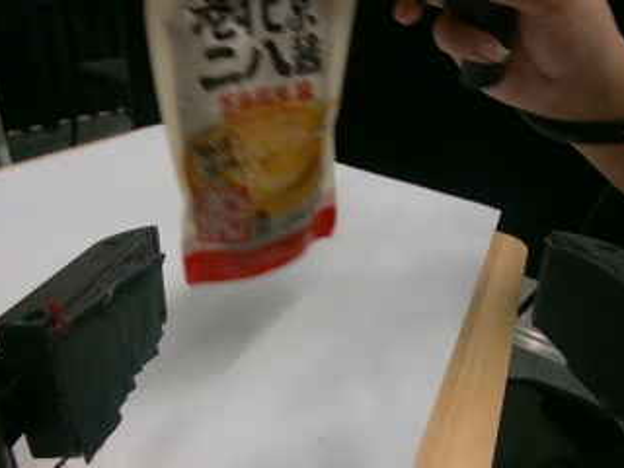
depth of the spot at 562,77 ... 24.4 cm
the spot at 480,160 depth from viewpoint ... 101.1 cm
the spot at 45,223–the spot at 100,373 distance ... 38.3 cm
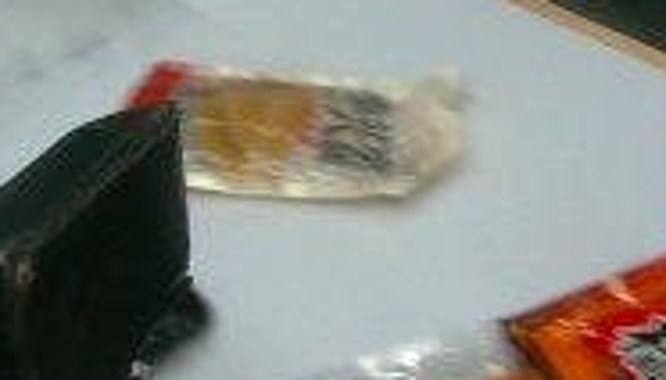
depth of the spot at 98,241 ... 7.4 cm
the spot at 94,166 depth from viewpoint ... 7.5 cm
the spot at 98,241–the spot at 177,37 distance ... 39.6 cm
